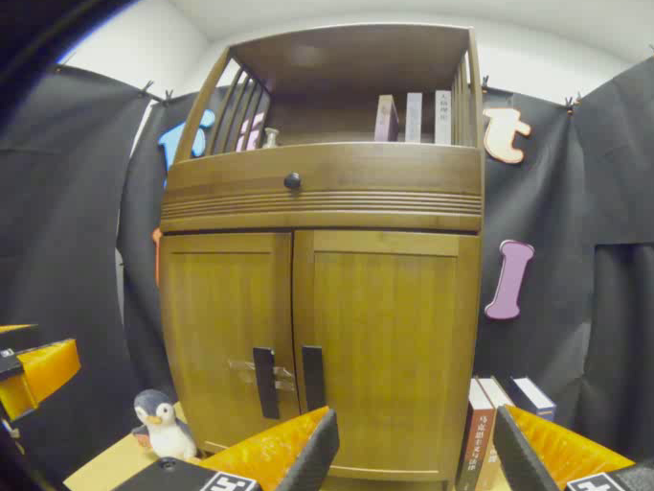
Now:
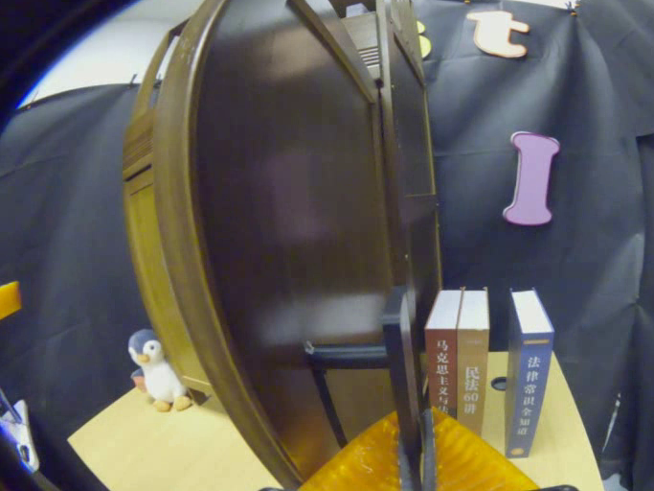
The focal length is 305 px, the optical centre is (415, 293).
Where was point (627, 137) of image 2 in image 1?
[588, 243]
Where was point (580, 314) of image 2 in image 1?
hidden
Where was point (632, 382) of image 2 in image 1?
hidden
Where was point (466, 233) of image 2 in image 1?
hidden
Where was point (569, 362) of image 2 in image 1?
hidden
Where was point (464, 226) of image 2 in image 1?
hidden
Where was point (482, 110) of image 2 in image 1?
hidden
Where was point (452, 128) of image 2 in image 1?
hidden
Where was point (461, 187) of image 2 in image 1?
hidden
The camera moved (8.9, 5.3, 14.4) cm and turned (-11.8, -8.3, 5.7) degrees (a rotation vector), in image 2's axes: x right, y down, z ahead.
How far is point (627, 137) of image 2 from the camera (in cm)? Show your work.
Match in image 1: (588, 243)
Lens distortion: too large to triangulate
Depth ≈ 56.0 cm
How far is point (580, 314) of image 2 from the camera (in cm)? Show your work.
Match in image 1: hidden, so can't triangulate
Depth ≈ 73.2 cm
